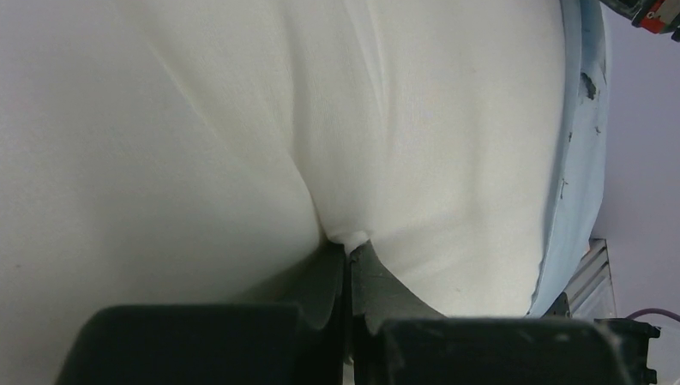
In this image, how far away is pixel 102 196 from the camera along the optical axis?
0.268ft

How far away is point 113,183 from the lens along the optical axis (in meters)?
0.08

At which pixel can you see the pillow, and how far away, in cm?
[238,116], 9.4 cm

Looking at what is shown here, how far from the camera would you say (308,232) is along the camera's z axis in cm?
11.3

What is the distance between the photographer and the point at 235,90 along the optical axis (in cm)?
9.3

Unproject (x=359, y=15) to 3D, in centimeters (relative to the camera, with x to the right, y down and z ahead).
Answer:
(0.6, -5.6, 11.6)

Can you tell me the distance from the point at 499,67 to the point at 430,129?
46 mm

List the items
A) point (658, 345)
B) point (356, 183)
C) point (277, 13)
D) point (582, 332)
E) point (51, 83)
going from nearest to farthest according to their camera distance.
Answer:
point (582, 332), point (51, 83), point (277, 13), point (356, 183), point (658, 345)

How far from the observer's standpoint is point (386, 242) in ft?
0.45

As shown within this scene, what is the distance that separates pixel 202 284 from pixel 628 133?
30.33 inches

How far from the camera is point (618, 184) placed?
65.8cm

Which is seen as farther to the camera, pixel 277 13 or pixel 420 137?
pixel 420 137

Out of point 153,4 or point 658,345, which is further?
point 658,345

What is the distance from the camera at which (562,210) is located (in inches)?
7.38

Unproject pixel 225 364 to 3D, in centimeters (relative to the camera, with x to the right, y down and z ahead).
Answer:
(-1.0, 1.4, 3.1)

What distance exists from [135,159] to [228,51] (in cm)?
3.3

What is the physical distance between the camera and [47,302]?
7.6 cm

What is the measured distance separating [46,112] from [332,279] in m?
0.07
